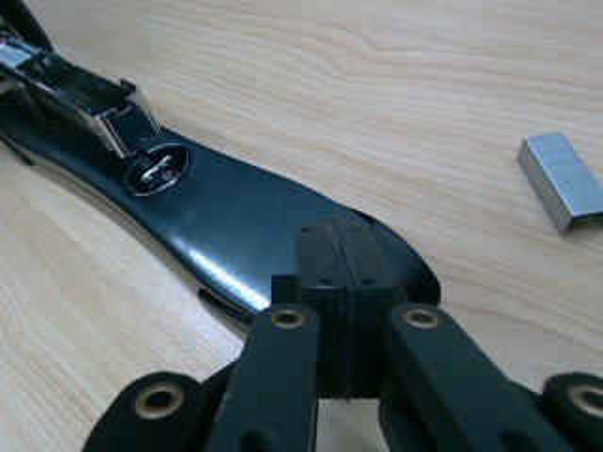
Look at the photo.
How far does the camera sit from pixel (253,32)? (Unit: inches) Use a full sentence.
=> From the viewpoint of this photo, pixel (253,32) is 9.5 in away.
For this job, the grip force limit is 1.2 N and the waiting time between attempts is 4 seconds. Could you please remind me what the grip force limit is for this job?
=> 1.2 N
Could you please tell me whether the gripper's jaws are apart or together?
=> The gripper's jaws are together.
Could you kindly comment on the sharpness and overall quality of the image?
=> The image is a little soft and low in resolution, but the main objects are clear.
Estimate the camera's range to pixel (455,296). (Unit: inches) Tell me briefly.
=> The camera sees pixel (455,296) at a depth of 4.8 in.
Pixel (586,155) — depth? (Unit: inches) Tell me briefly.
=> The scene depth at pixel (586,155) is 5.7 in.
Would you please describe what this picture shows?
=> A black stapler and a strip of silver staples lie on a pale wood-grain surface, with a black robotic gripper in the foreground.
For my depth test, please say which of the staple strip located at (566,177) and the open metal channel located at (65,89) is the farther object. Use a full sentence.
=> Checking the staple strip located at (566,177) against the open metal channel located at (65,89), the farther from the camera turns out to be the open metal channel.
